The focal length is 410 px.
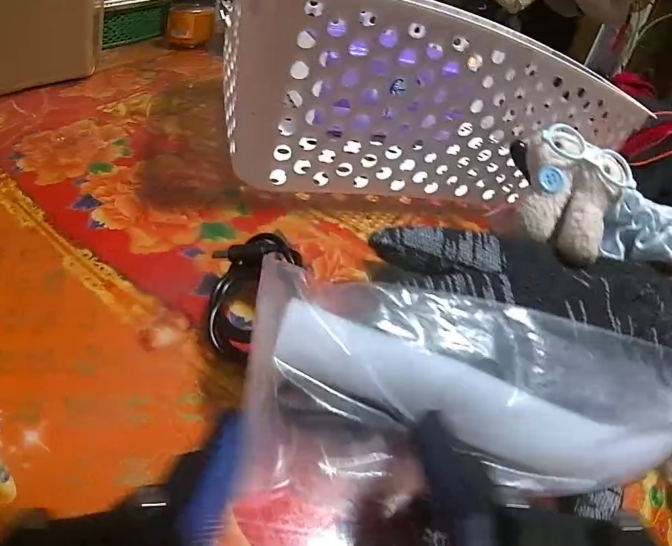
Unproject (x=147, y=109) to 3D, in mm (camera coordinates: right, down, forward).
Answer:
(-151, -136, 287)

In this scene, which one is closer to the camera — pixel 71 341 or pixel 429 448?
pixel 429 448

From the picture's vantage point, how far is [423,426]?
0.106m

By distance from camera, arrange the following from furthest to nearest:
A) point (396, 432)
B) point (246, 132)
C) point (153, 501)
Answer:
1. point (246, 132)
2. point (396, 432)
3. point (153, 501)

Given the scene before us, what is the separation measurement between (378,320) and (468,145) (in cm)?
14.0

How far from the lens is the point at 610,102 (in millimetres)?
198

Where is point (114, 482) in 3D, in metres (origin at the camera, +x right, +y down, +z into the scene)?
(-0.071, 0.066, 0.103)

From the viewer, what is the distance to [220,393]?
0.452 feet

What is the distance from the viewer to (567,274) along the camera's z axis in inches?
5.82

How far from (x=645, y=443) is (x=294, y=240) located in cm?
18.8

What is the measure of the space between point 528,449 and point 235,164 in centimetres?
19.0

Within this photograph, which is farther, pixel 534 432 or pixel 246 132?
pixel 246 132

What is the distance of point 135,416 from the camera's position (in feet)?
0.401

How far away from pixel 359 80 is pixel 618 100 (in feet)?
0.566

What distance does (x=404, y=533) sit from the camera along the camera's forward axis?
0.371ft

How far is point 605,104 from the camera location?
0.198 meters

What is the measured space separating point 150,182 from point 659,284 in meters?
0.278

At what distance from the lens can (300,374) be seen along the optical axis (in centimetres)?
11.1

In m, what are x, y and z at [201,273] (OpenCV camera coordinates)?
(-0.061, -0.001, 0.177)

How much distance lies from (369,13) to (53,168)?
209 millimetres

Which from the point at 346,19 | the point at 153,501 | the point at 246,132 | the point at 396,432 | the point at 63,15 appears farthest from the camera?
the point at 63,15

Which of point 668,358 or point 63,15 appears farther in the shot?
point 63,15

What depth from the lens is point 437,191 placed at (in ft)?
0.782
